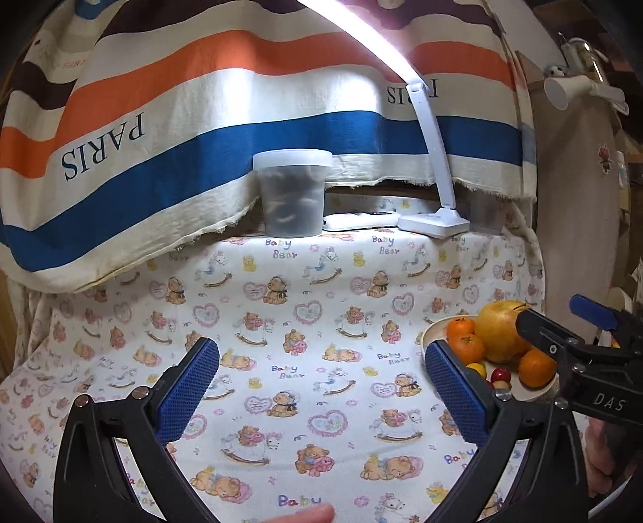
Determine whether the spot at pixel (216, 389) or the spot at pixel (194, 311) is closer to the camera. I'd say the spot at pixel (216, 389).
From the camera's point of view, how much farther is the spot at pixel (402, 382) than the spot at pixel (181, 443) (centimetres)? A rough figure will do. I'd say 9 centimetres.
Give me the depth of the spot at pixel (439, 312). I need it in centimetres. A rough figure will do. 34 centimetres or so.
